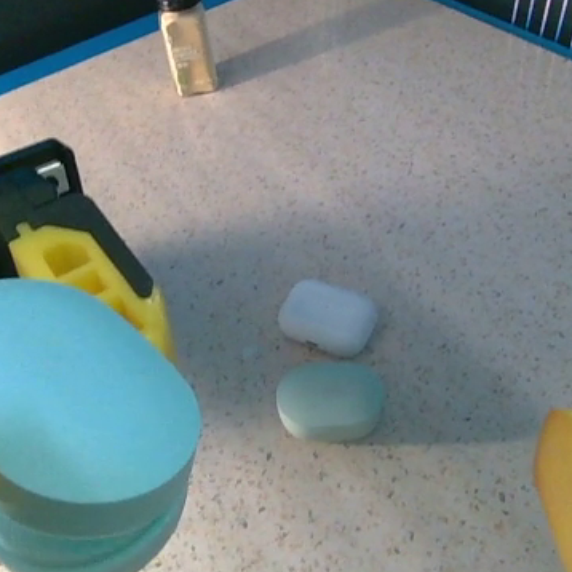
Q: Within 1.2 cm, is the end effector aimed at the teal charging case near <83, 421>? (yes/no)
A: No.
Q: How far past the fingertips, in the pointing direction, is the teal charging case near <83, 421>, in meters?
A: 0.011 m.
